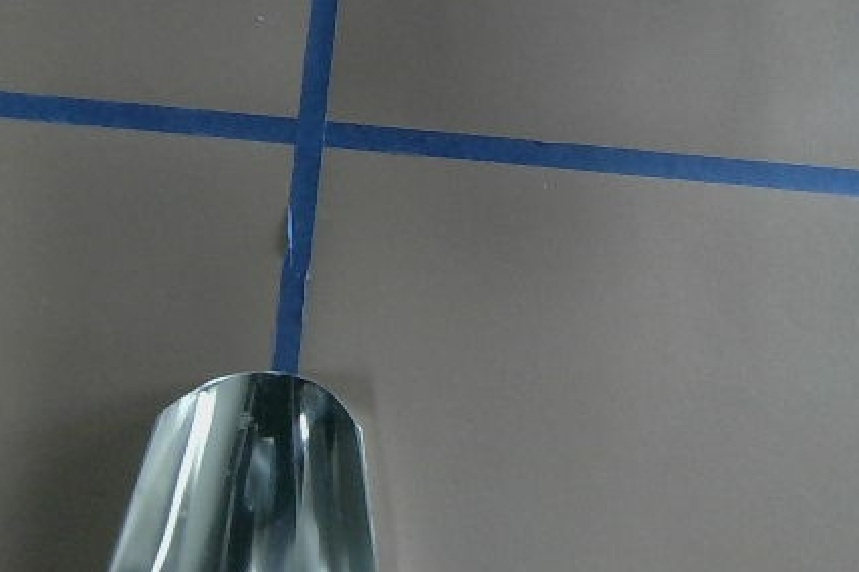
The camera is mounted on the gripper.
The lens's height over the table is 352 millimetres.
